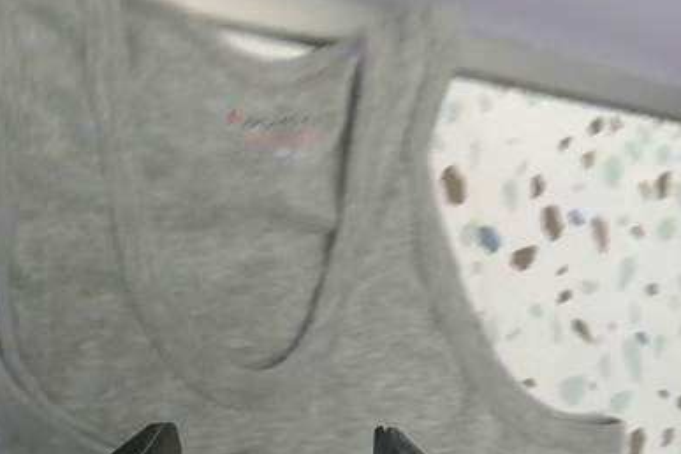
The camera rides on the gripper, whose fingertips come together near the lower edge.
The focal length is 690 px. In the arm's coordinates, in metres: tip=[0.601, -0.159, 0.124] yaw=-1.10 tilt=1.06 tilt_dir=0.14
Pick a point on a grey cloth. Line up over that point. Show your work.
Grey cloth: pixel (220, 257)
Where the gripper would land: (132, 428)
Gap right in the image ≈ 0.030 m
Gap up in the image ≈ 0.064 m
Image right, in the arm's axes = (cos(yaw), sin(yaw)) = (cos(-1.10), sin(-1.10)) = (0.454, -0.891)
Image up, in the arm's axes = (-sin(yaw), cos(yaw)) = (0.891, 0.454)
Move = gap right × image right + gap up × image up = 0.030 × (0.454, -0.891) + 0.064 × (0.891, 0.454) = (0.071, 0.002) m
Target = tip + move = (0.601, -0.159) + (0.071, 0.002) = (0.672, -0.157) m
Length of the move = √(0.071² + 0.002²) = 0.071 m
Lined up before moving (within 0.02 m)? 0.071 ≥ 0.02, so no
